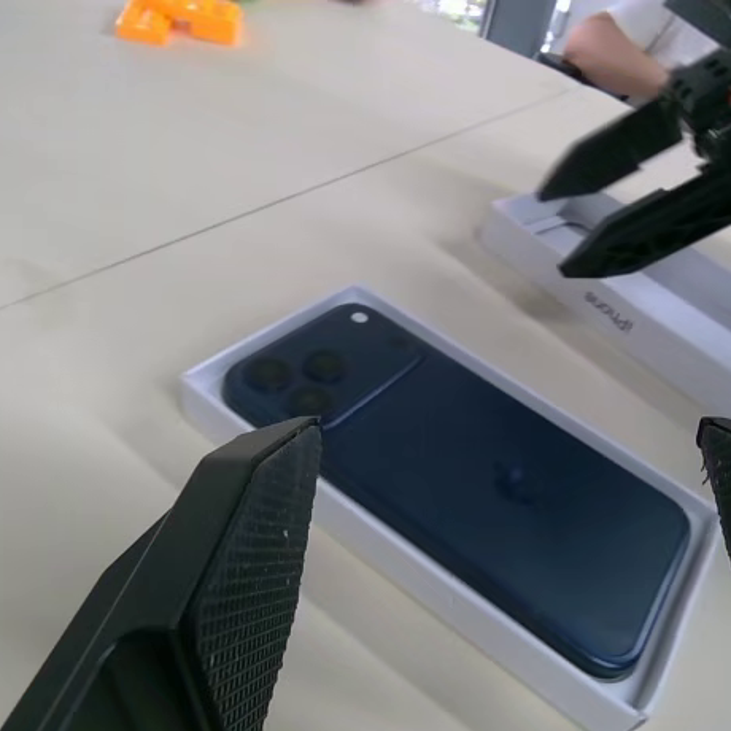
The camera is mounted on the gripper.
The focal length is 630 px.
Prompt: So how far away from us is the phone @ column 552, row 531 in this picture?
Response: 19.7 cm

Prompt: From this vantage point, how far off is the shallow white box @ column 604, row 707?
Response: 16.2 cm

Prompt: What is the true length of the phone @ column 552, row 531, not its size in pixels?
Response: 15.4 cm

